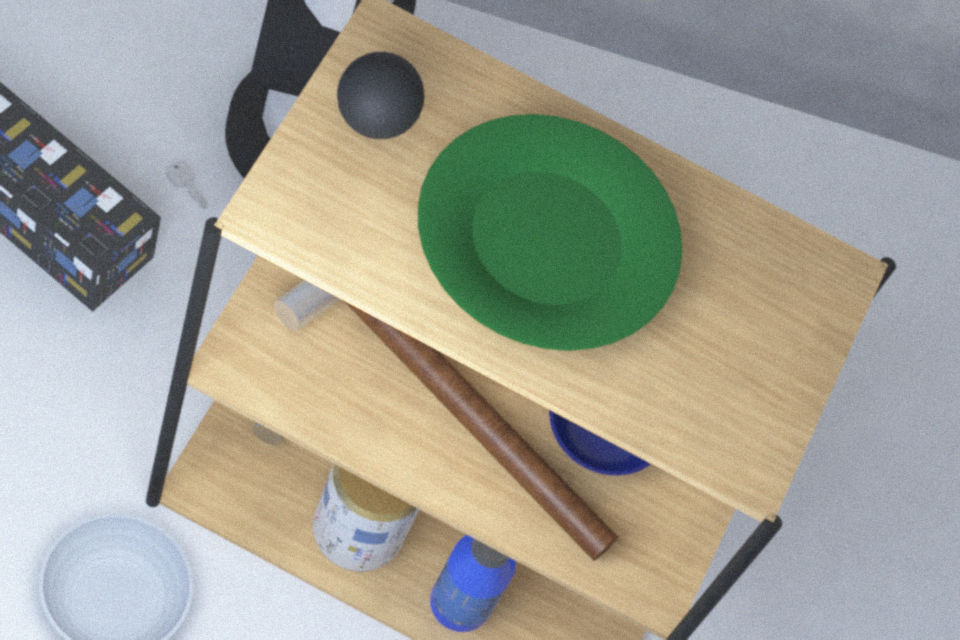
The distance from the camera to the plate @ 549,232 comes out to 1.48 m.
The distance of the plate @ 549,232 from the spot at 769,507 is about 0.23 m.
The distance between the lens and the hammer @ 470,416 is 1.63 m.
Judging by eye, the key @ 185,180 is 1.95 m from the camera.
